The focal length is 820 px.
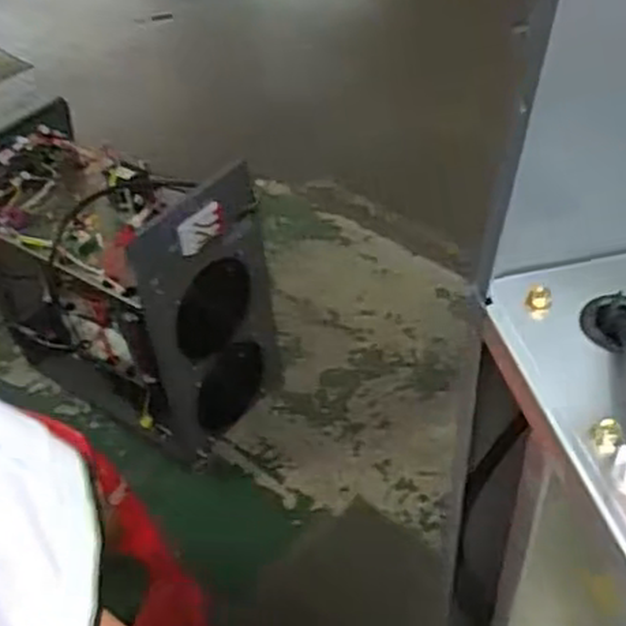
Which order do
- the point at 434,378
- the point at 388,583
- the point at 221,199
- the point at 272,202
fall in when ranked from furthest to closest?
1. the point at 272,202
2. the point at 434,378
3. the point at 388,583
4. the point at 221,199

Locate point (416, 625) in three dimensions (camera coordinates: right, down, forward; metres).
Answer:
(0.195, 0.589, 1.525)

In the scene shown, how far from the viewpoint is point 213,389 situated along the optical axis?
1.68 metres

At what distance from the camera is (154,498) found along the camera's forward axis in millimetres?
1685

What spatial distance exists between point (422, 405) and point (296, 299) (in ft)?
1.57

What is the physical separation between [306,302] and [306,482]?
62.1cm

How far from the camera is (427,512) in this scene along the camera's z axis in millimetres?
1612

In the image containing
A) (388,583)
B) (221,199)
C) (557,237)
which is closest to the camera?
(557,237)

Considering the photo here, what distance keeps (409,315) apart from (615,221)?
1785 millimetres

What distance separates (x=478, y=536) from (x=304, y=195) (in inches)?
79.46

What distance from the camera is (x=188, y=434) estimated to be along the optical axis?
1681 mm

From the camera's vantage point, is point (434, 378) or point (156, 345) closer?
point (156, 345)

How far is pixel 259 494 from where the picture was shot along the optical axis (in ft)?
5.50

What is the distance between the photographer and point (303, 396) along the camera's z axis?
1865 millimetres

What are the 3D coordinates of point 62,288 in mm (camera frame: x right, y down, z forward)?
(-488, -47, 1603)

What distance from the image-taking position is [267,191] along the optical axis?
8.019 ft

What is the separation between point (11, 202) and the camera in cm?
165.3

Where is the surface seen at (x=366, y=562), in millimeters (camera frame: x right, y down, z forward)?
(105, 491, 1597)

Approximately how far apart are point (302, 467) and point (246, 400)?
18.6cm

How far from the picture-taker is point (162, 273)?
1.38 m

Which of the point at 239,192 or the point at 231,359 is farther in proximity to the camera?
the point at 231,359

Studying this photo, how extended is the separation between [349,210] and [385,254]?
0.606 ft

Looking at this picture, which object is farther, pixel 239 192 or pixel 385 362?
pixel 385 362
